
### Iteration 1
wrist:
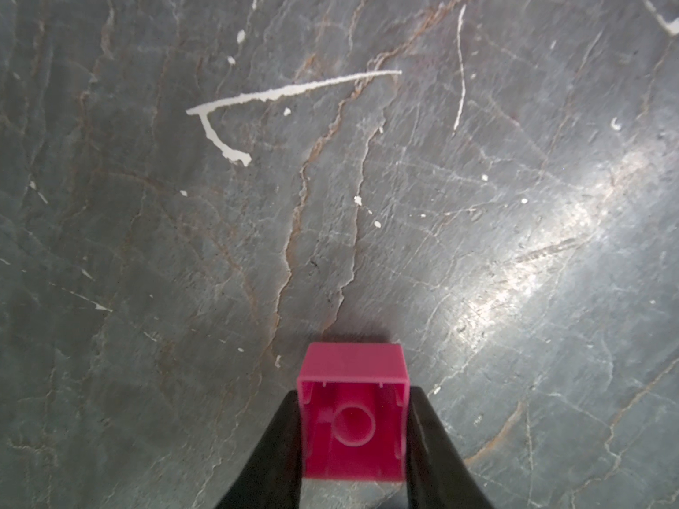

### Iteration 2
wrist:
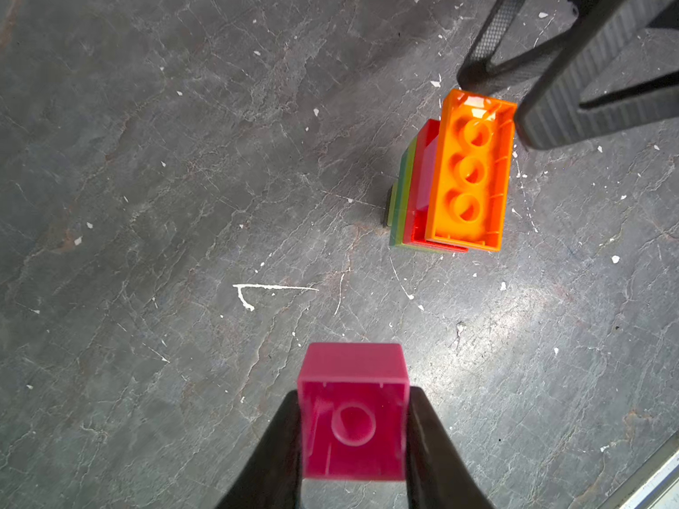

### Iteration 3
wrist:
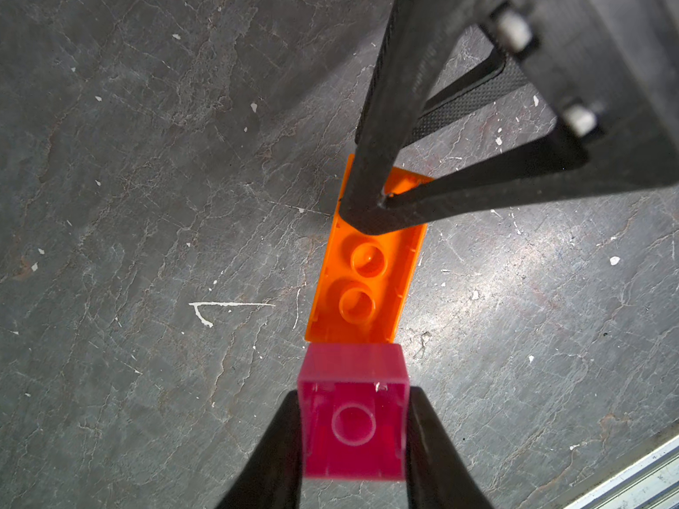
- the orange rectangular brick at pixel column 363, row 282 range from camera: 10.6 cm
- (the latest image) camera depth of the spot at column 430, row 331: 24.1 cm
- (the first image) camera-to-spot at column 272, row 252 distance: 10.4 cm
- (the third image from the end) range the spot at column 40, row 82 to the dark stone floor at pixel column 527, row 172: 16.1 cm
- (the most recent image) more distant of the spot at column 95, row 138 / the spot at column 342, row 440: The spot at column 95, row 138
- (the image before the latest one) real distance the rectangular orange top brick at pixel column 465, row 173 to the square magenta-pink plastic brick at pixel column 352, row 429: 10.7 cm
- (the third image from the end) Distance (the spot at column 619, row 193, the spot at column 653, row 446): 8.7 cm
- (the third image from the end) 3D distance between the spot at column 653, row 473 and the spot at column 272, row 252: 15.6 cm
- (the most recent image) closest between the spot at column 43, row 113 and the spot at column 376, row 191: The spot at column 376, row 191
